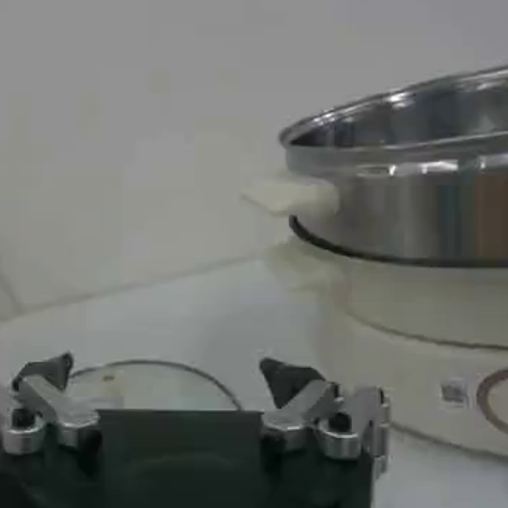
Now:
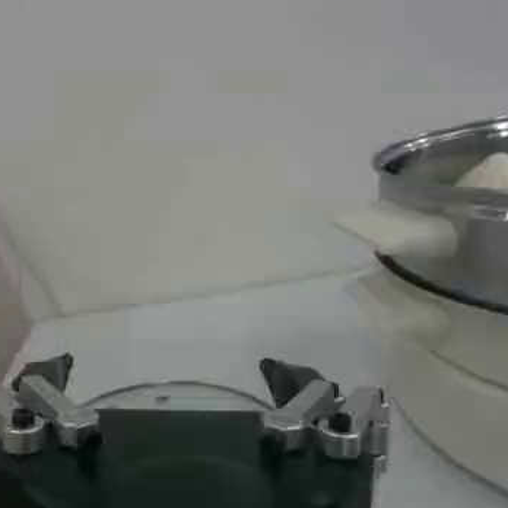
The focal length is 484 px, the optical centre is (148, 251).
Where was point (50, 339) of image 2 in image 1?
[14, 335]
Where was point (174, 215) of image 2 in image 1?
[123, 205]
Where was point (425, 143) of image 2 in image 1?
[331, 118]
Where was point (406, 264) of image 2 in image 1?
[309, 228]
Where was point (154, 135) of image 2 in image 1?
[96, 129]
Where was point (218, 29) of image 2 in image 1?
[148, 23]
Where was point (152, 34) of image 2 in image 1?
[86, 31]
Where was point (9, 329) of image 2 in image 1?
out of view
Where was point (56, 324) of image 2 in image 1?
[17, 320]
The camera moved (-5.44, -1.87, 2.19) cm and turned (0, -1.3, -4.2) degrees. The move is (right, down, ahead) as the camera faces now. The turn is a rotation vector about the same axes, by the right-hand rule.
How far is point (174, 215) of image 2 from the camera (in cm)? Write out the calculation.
In image 1: (123, 205)
Lens distortion: small
Corrected for the turn = (123, 205) rotated by (0, 1.3, 4.2) degrees = (137, 204)
Disparity in x = 137 − 174 = -37 px
Pixels from centre = 137 − 148 = -11 px
Depth = (focal length × move right − pixels from centre × move ahead) / disparity = (484 × (-5.44) − (-11) × 2.19) / (-37) = (-2632.96 − (-24.09)) / (-37) = -2608.87 / (-37) = 70.5 cm
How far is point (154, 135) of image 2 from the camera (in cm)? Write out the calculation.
In image 1: (96, 129)
Lens distortion: small
Corrected for the turn = (96, 129) rotated by (0, 1.3, 4.2) degrees = (116, 126)
Disparity in x = 116 − 154 = -38 px
Pixels from centre = 116 − 148 = -32 px
Depth = (focal length × move right − pixels from centre × move ahead) / disparity = (484 × (-5.44) − (-32) × 2.19) / (-38) = (-2632.96 − (-70.08)) / (-38) = -2562.88 / (-38) = 67.4 cm
